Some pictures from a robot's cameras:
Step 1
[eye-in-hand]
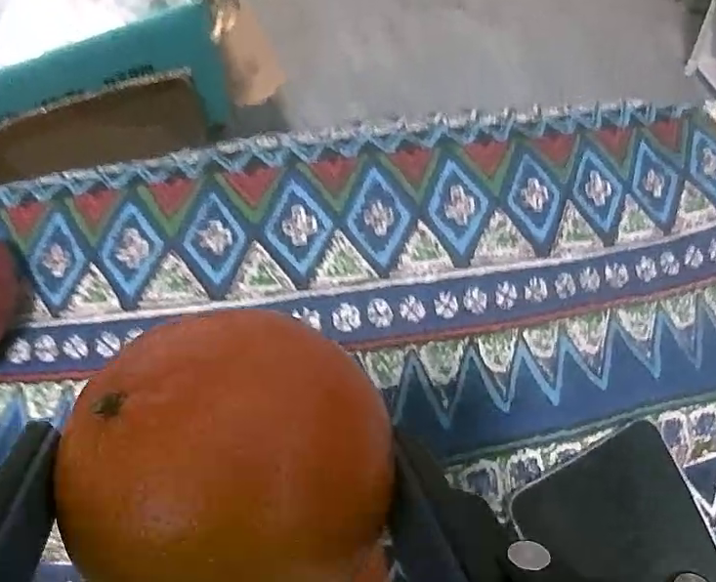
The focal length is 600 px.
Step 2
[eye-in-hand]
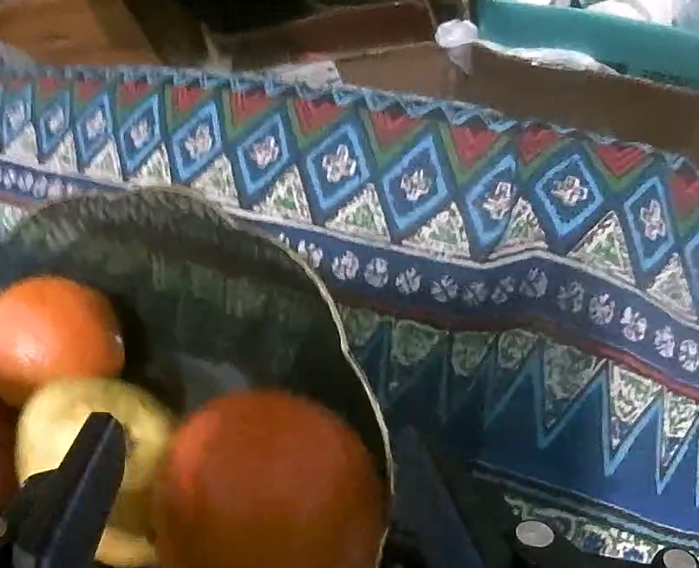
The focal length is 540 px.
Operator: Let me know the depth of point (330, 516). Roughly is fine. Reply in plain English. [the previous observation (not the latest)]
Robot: 9 centimeters, roughly.
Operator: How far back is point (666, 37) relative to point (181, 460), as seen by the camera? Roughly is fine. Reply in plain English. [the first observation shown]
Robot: Around 90 centimeters deeper.
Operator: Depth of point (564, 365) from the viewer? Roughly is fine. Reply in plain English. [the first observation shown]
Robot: 24 centimeters or so.
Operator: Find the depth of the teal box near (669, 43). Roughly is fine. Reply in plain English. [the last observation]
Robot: Depth: 27 centimeters.
